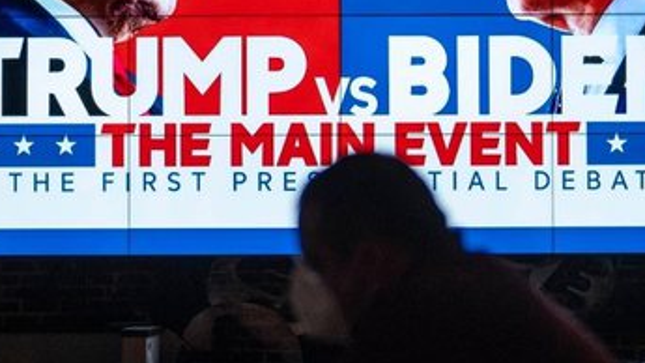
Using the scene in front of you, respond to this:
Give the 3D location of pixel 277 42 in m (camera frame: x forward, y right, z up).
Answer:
(11.37, -0.23, 0.72)

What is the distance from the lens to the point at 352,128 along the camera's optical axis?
11.3 m

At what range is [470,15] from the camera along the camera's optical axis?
11.3 meters

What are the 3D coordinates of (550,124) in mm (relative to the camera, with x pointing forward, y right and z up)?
(11253, 1173, 292)

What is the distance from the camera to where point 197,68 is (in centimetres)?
1138

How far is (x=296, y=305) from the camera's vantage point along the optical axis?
12.0ft

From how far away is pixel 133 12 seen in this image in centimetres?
1146

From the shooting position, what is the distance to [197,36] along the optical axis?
11387 mm

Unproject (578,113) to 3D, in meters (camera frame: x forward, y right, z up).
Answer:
(11.24, 1.32, 0.35)

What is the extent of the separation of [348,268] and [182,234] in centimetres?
811

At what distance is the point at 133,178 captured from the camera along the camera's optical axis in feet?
37.3

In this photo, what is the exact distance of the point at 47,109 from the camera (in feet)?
37.4

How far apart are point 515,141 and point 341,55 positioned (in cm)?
100

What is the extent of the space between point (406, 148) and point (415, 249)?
813cm

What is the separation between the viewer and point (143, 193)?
1135cm

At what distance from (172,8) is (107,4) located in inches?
13.8

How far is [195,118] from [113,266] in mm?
906

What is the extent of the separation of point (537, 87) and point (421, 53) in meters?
0.62
